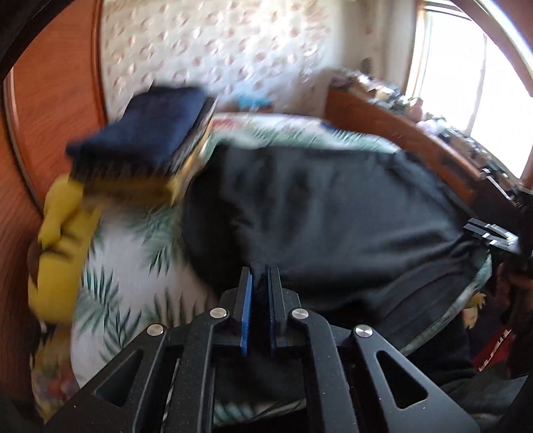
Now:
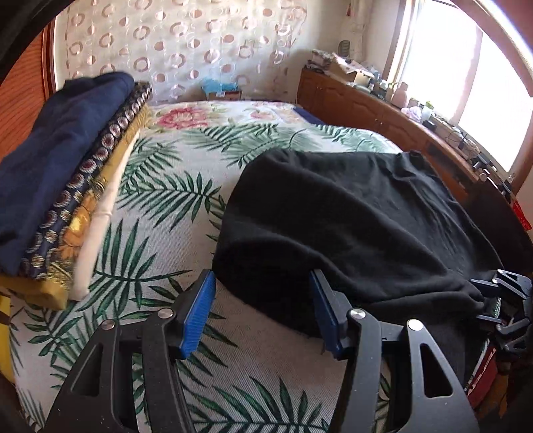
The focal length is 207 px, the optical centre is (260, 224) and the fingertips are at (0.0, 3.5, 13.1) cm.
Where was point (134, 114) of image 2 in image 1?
[211, 114]
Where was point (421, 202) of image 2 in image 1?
[407, 182]
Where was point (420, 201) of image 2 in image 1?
[405, 182]
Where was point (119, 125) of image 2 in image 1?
[206, 118]
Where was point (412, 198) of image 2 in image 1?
[400, 181]
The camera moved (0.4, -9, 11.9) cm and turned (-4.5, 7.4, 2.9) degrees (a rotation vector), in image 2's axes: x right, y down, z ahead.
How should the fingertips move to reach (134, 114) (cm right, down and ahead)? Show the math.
In image 1: (211, 114)
Lens distortion: too large to triangulate
Estimated depth: about 17.8 cm
Right of the camera: about -14.3 cm
Down from the camera: about -12.4 cm
From the fingertips = (right, down, depth) - fingertips = (-14.3, -12.4, 17.8) - (0.0, 3.5, 13.1) = (-14.3, -15.9, 4.7) cm
Between the fingers? no
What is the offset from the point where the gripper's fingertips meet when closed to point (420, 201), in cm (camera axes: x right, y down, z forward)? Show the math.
In image 1: (405, 182)
Lens distortion: significant, but it mostly cancels in the depth
Corrected for the turn = (405, 182) rotated by (4.5, -7.4, -2.9) degrees = (368, 162)
Parallax in x = 368 - 420 = -52 px
Pixels from centre = 368 - 260 = 108 px
Depth = (focal length * move right - pixels from centre * move ahead) / parallax = (207 * 0.4 - 108 * 11.9) / (-52) = (82.8 - 1285.2) / (-52) = -1202.4 / (-52) = 23.1 cm
Right of the camera: about 23.1 cm
Down from the camera: about -3.4 cm
From the fingertips = (right, down, depth) - fingertips = (23.1, -3.4, 23.1) - (0.0, 3.5, 13.1) = (23.1, -6.9, 10.0) cm
Between the fingers? no
